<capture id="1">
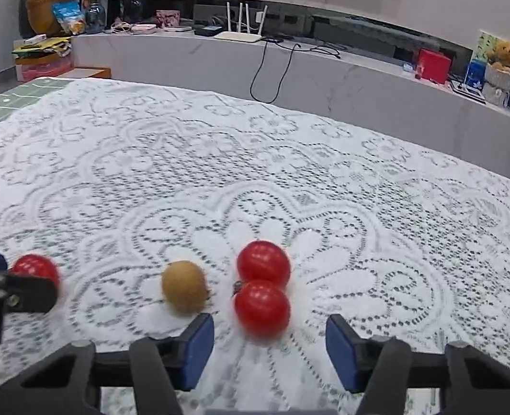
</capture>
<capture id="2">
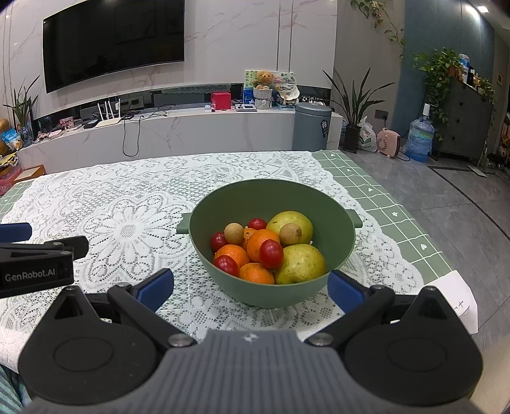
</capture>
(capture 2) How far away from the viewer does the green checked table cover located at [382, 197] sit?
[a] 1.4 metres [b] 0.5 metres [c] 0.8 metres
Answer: b
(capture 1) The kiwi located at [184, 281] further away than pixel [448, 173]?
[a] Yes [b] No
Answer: b
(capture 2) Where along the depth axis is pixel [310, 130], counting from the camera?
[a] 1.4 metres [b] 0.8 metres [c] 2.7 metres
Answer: a
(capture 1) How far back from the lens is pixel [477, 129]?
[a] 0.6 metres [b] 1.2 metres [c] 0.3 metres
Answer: b
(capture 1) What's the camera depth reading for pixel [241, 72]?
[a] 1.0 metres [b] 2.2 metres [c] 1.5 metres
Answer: c
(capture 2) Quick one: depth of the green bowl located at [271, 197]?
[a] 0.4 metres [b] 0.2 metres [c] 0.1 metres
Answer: a
